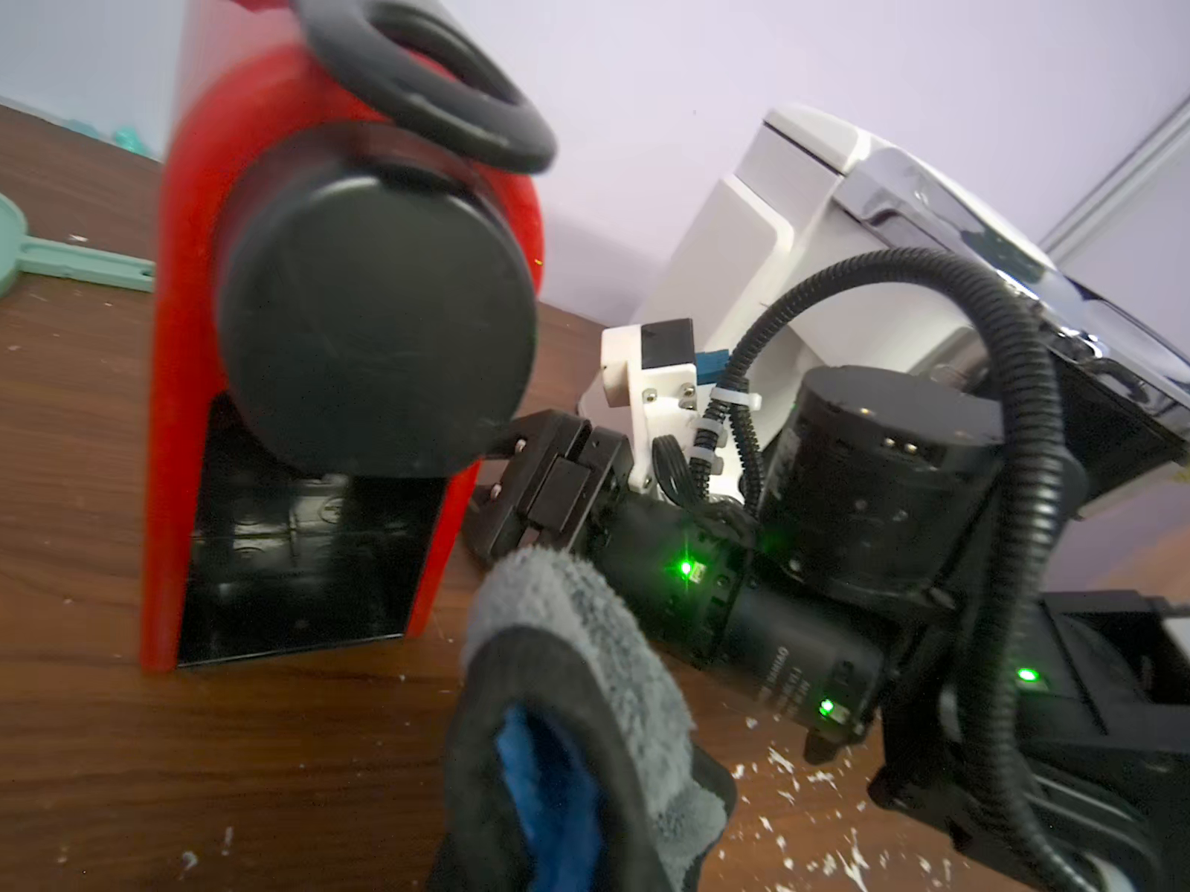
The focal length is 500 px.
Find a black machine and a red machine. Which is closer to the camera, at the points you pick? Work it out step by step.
Black machine: pixel (848, 589), depth: about 14.8 cm
Red machine: pixel (352, 258), depth: about 8.1 cm
Compare the depths: 8.1 < 14.8
Closer to the camera: red machine
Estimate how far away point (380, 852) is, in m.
0.177
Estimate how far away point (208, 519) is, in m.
0.142
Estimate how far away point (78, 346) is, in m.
0.256
